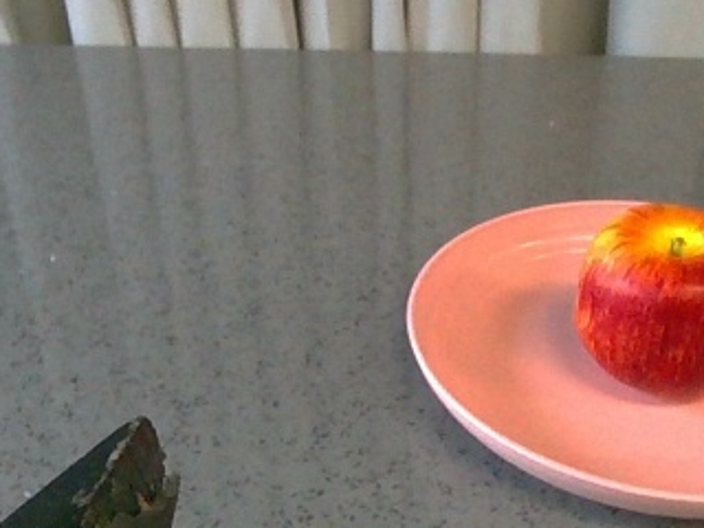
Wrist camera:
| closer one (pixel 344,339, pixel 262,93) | pixel 344,339 |
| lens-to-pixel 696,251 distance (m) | 0.299 |
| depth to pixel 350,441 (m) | 0.328 |
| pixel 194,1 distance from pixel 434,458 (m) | 0.543 |
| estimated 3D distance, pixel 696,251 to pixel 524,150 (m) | 0.277 |
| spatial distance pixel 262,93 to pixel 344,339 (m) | 0.331 |
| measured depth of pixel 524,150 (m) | 0.566 |
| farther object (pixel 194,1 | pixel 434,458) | pixel 194,1 |
